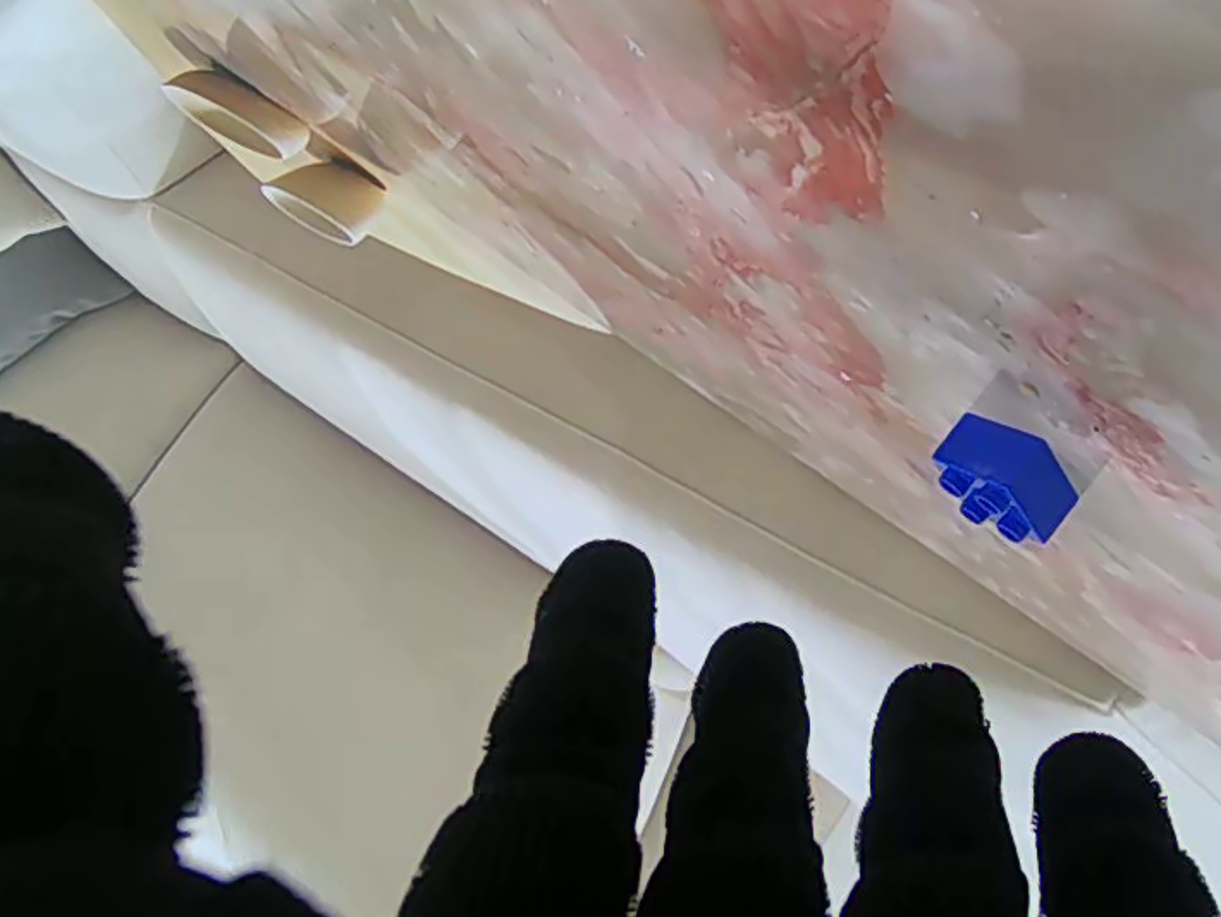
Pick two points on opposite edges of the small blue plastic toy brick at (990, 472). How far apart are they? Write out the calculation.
Real size: about 4.1 cm
Opposite edges: (940, 447), (1068, 511)
Size in the image = sqrt((1068 - 940)^2 + (511 - 447)^2) = 143 px
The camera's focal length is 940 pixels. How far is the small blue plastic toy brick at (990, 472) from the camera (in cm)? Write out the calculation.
Depth = focal length * real size / size in the image = 940 * 4.1 / 143 = 27.0 cm
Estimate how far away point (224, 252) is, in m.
0.65
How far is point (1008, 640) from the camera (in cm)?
44.3
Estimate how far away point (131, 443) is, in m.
0.62
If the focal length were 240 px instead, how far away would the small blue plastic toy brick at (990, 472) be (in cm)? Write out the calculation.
Depth = focal length * real size / size in the image = 240 * 4.1 / 143 = 6.9 cm
